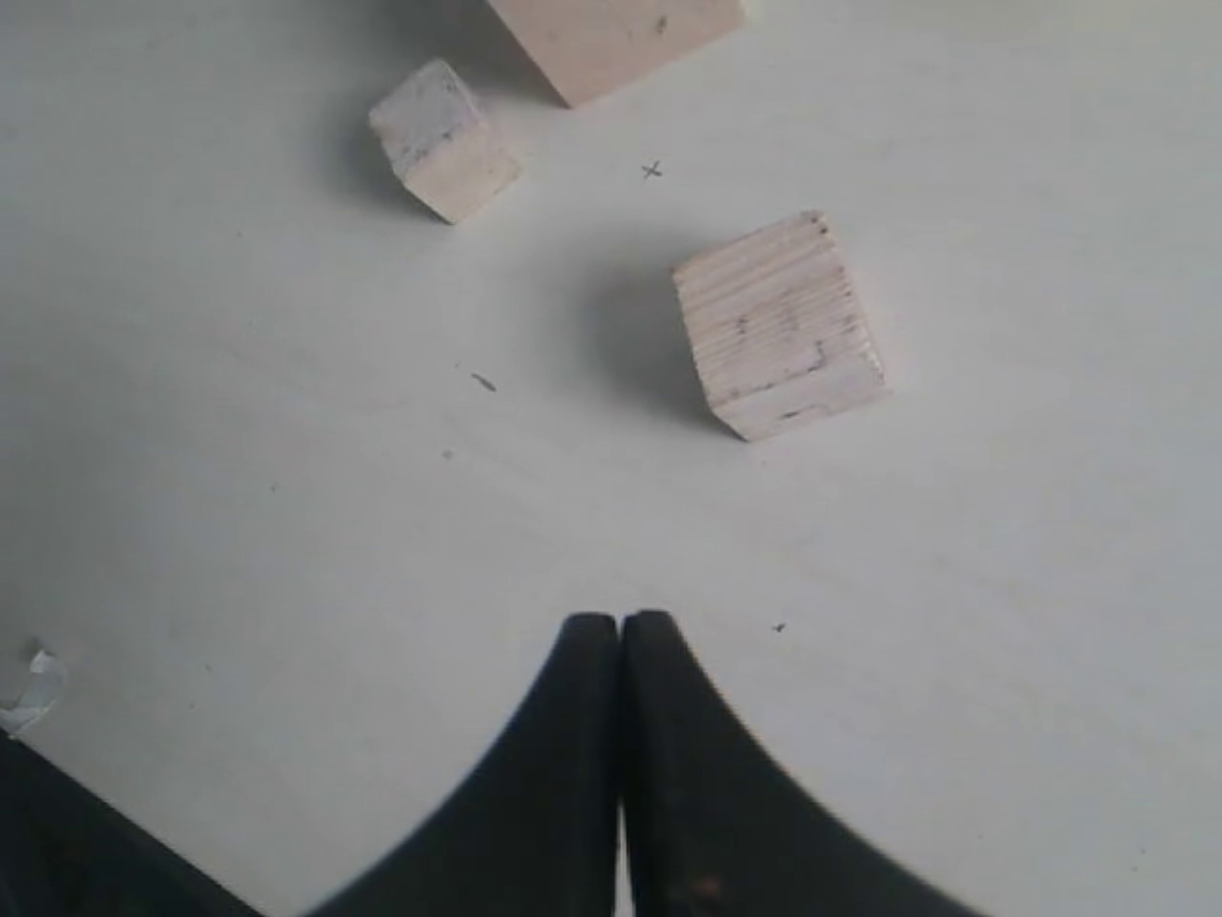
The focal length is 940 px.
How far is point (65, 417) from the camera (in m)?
0.48
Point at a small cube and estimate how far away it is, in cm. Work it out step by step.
Location: (774, 319)
Opposite edges: (744, 238), (808, 419)
Apparent size = √((808 − 744)² + (419 − 238)²) = 192 px
Real size ≈ 6.2 cm
Distance = focal length × real size / apparent size = 940 × 6.2 / 192 = 30.4 cm
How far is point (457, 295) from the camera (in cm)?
39.8
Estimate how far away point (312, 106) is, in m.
0.47
